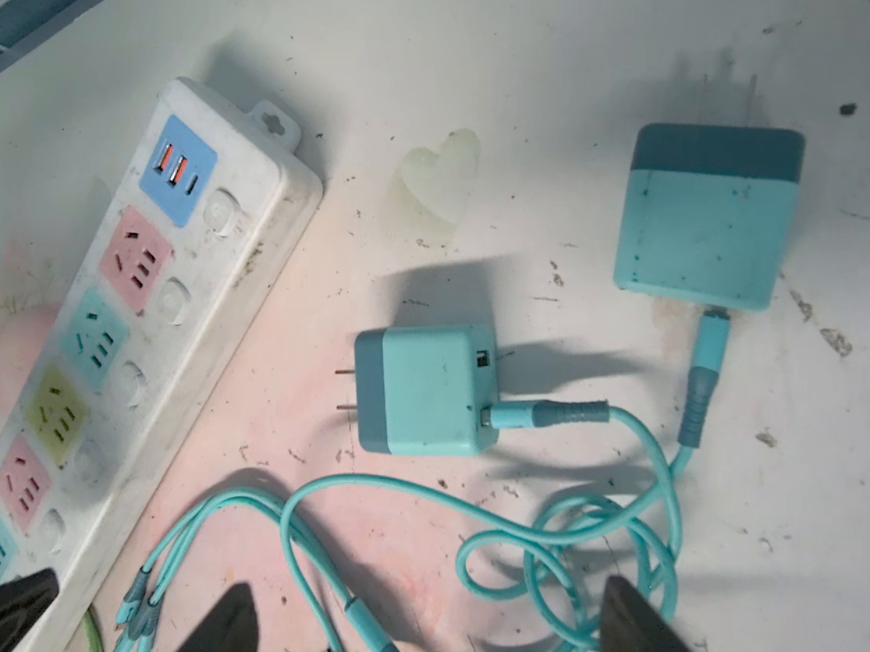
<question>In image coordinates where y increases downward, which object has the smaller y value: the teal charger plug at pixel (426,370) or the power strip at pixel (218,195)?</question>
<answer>the power strip</answer>
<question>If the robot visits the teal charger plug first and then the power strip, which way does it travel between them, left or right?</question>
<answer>left</answer>
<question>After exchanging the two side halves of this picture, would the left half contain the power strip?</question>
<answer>no</answer>
